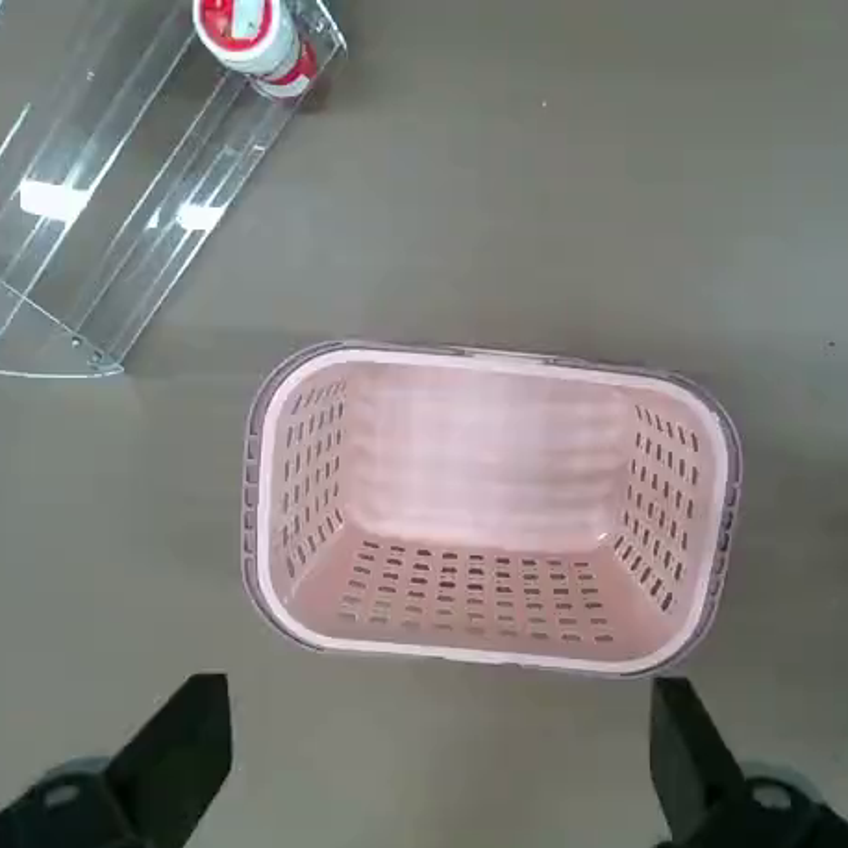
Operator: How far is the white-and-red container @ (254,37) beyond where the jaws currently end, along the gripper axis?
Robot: about 306 mm
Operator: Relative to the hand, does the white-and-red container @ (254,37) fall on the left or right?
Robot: left
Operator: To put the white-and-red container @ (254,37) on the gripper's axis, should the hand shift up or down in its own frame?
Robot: up
